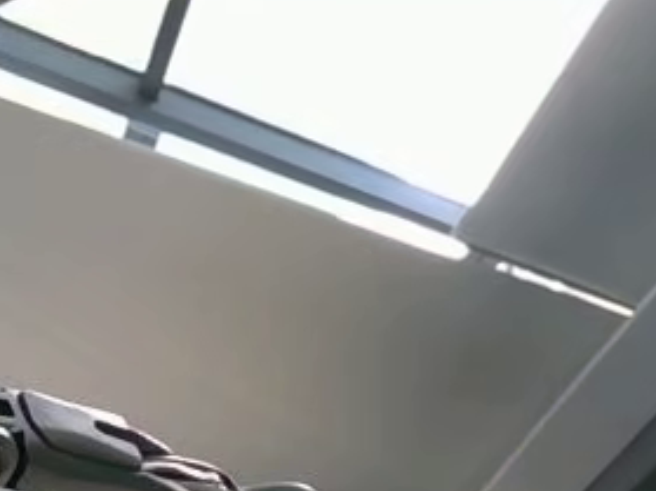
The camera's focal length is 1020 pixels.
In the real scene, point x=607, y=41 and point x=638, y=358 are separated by 1.1 m, point to point.
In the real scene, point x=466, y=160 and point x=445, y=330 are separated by 0.6 m, point to point.
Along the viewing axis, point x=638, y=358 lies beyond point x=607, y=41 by 0.6 m.
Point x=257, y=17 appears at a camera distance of 2.9 m.
